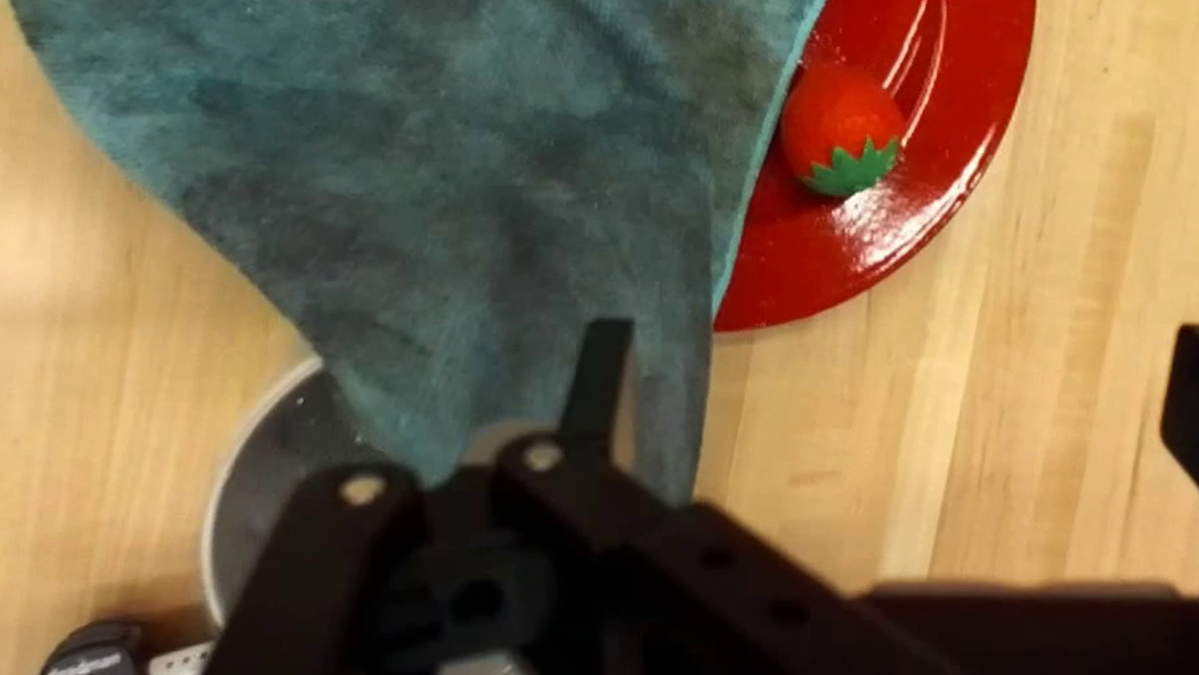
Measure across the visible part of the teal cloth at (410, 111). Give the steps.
Real span ~ 21.8 cm
Opposite edges: (51, 80), (766, 142)
Span in the image = sqrt((766 - 51)**2 + (142 - 80)**2) = 718 px
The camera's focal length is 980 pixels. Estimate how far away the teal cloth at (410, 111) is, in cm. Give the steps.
Depth = focal length * real span / span in the image = 980 * 21.8 / 718 = 29.8 cm
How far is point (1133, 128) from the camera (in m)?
0.441
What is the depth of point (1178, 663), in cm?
8.7
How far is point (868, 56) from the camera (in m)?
0.374
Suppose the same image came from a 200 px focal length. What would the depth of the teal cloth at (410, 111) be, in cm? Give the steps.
Depth = focal length * real span / span in the image = 200 * 21.8 / 718 = 6.1 cm
